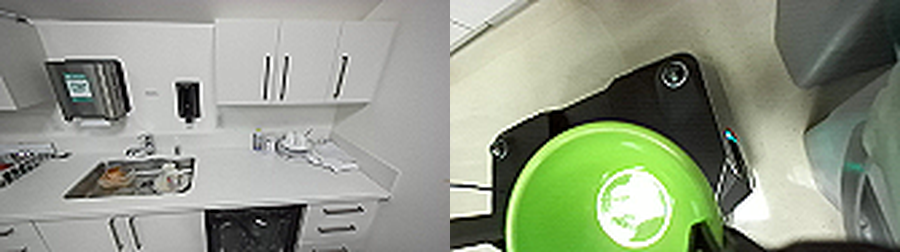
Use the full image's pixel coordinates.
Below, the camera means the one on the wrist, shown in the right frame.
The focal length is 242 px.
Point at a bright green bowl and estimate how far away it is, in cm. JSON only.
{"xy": [617, 194], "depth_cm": 17.3}
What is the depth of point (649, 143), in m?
0.160
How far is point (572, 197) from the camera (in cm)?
16.7
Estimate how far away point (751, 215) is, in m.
0.680
